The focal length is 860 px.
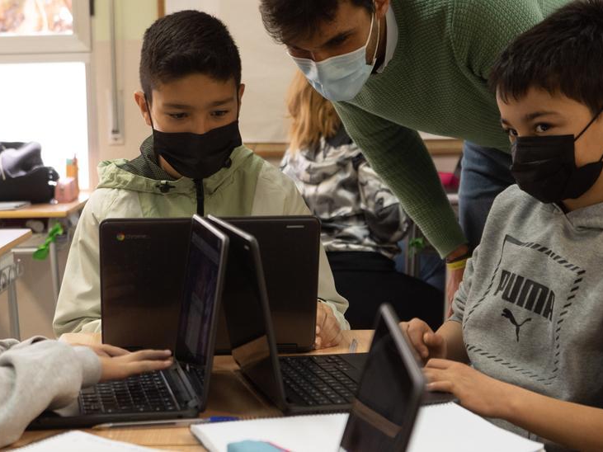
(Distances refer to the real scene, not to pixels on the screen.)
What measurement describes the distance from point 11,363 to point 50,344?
0.23ft

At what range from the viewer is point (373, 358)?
3.04 ft

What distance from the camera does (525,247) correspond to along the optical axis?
1.47 m

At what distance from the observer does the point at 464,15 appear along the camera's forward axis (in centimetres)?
162

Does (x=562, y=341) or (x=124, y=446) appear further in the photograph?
(x=562, y=341)

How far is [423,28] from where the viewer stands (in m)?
1.71

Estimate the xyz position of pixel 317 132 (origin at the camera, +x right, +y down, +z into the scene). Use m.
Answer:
(0.06, -0.36, 3.34)

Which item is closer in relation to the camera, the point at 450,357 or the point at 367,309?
the point at 450,357

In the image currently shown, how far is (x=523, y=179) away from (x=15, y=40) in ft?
11.2

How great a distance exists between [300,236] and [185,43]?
590 millimetres

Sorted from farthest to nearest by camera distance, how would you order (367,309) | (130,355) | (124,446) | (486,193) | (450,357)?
(367,309)
(486,193)
(450,357)
(130,355)
(124,446)

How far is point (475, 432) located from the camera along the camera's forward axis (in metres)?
1.09

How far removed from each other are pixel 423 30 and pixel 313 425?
35.3 inches

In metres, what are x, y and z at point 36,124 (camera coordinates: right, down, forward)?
(-1.40, -0.54, 4.45)

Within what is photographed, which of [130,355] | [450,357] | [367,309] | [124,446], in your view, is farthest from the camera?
[367,309]

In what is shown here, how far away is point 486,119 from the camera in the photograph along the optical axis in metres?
1.82

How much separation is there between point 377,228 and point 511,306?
1.79 metres

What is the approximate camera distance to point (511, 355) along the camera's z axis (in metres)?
1.42

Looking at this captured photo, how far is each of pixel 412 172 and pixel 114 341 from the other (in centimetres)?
96

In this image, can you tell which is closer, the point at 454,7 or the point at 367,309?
the point at 454,7

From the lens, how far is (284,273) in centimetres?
139

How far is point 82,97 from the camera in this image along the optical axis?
173 inches

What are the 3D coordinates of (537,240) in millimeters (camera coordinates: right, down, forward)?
(384, 24, 1457)
